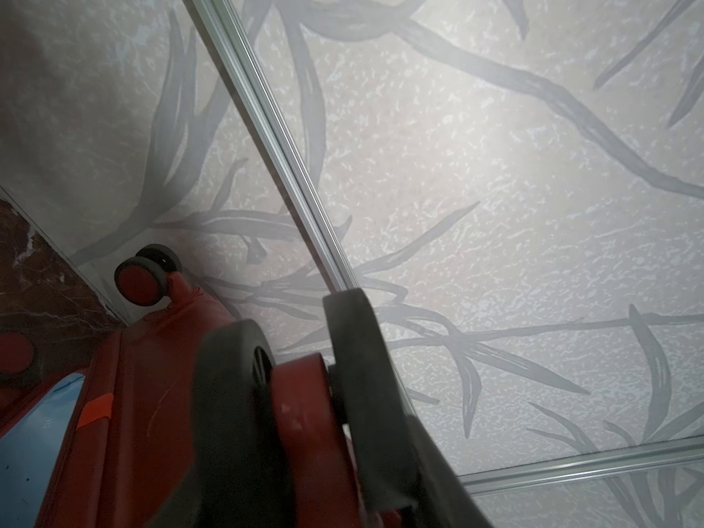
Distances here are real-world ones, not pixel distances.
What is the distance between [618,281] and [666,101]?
235 mm

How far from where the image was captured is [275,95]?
1.157 ft

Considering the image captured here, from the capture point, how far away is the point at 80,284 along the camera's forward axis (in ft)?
1.41

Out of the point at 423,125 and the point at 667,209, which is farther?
the point at 667,209

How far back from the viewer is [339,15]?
321 mm

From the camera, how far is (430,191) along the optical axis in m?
0.42

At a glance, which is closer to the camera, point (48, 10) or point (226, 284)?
point (48, 10)

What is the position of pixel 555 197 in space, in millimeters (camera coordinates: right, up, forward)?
(266, 83, 434)

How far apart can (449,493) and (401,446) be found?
13 millimetres

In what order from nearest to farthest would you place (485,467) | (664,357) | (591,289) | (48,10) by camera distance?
(48,10)
(591,289)
(664,357)
(485,467)

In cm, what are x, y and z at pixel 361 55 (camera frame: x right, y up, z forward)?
(0.9, 21.8, 34.0)

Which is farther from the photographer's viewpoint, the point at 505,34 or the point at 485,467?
the point at 485,467

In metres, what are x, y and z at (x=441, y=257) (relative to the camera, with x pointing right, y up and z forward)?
(0.130, 0.010, 0.475)

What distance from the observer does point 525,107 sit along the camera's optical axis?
0.38 metres

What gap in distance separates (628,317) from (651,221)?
163 millimetres

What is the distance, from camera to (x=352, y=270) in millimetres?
464

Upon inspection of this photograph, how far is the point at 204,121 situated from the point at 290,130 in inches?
4.28

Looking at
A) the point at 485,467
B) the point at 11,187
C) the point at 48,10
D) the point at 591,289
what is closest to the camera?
the point at 48,10

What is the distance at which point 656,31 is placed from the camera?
0.35m

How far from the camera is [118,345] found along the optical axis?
26.9cm

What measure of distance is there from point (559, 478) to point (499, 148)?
0.71 m

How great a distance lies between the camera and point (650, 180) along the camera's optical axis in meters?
0.43

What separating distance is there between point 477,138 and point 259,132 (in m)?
0.27
